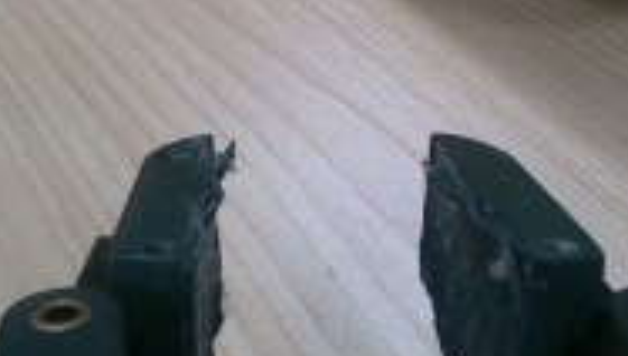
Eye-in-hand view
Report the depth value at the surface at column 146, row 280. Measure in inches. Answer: Approximately 2.9 inches.
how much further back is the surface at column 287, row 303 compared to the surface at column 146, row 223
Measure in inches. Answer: Just about 3.1 inches.
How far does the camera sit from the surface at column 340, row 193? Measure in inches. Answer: 6.7 inches.
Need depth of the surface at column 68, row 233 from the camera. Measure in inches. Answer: The depth is 6.9 inches.
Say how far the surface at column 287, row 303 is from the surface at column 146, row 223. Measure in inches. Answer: ~3.2 inches
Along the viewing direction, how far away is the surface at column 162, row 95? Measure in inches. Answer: Estimated at 7.6 inches.
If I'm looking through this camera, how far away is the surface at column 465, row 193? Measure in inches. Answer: 3.5 inches, roughly.
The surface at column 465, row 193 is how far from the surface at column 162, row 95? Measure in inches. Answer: Roughly 4.8 inches in a straight line.
